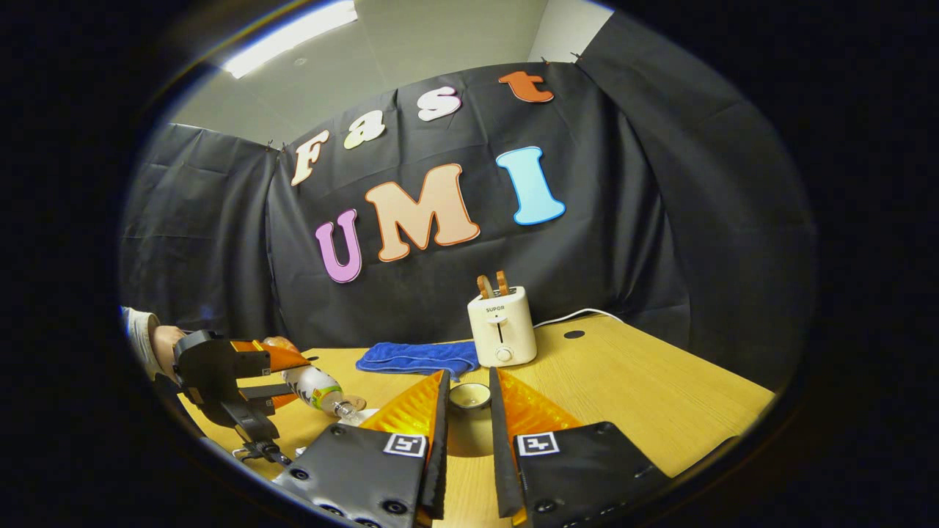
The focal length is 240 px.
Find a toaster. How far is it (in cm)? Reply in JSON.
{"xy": [502, 325], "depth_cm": 45.0}
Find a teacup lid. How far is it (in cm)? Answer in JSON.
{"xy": [469, 396], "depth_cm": 12.1}
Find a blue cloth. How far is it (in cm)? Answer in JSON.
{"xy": [418, 358], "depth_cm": 52.2}
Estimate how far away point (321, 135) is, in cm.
102.1
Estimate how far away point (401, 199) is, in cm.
82.8
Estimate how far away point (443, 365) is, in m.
0.475
